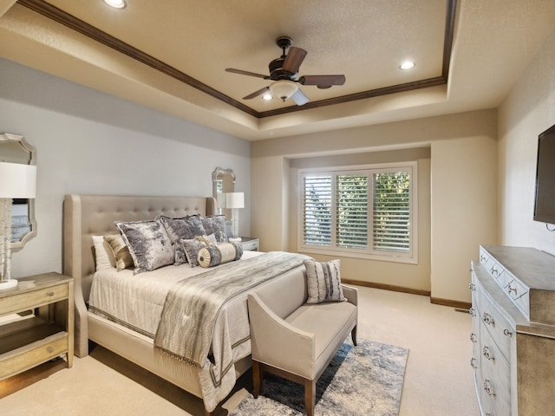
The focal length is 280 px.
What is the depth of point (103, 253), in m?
2.830
